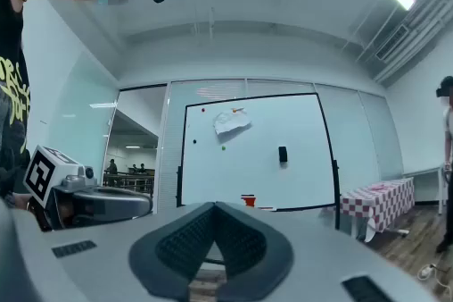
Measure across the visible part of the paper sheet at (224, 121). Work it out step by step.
True span ≈ 28.4 cm
Opposite edges: (213, 125), (246, 114)
Span in pixels = √((246 - 213)² + (125 - 114)²) = 35 px
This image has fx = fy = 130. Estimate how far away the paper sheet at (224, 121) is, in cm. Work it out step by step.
Depth = focal length · true span / span in pixels = 130 · 28.4 / 35 = 105.5 cm
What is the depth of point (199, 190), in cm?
95.5
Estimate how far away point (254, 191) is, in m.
0.855
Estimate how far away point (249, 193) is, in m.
0.860
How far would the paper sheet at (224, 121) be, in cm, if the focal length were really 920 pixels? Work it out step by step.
Depth = focal length · true span / span in pixels = 920 · 28.4 / 35 = 746.5 cm
